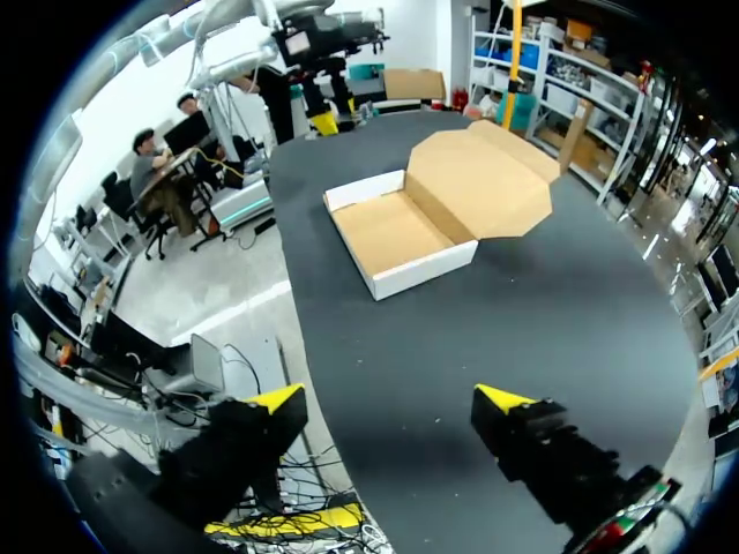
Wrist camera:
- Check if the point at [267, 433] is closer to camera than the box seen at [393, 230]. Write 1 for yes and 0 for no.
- 1
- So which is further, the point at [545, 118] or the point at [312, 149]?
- the point at [545, 118]
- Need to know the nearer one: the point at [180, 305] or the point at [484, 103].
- the point at [180, 305]
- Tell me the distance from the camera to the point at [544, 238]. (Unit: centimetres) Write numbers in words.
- thirty-four centimetres
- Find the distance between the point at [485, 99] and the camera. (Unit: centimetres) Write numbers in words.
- two hundred thirty-two centimetres
